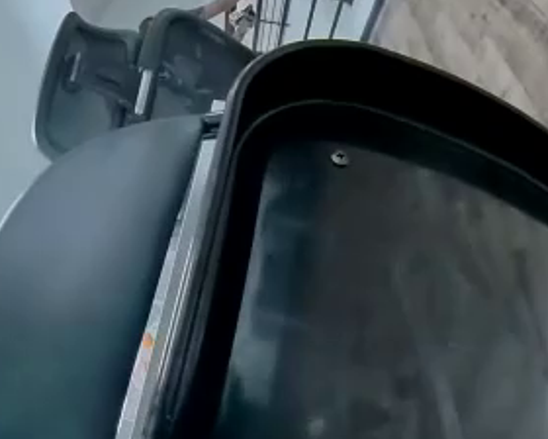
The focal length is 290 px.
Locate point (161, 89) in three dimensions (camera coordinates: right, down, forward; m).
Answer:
(-0.199, -0.265, 0.571)

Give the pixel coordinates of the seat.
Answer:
(433, 316)

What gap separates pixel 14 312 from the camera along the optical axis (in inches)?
6.15

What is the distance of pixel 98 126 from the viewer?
508mm

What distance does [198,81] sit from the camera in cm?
63.1

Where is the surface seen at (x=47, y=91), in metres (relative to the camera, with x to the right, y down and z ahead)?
(-0.352, -0.251, 0.426)

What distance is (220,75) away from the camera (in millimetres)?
671

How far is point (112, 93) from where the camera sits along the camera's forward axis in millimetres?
502

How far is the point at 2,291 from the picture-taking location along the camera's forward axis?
158mm

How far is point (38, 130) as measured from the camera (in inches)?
16.96

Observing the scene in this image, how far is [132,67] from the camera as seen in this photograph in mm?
535
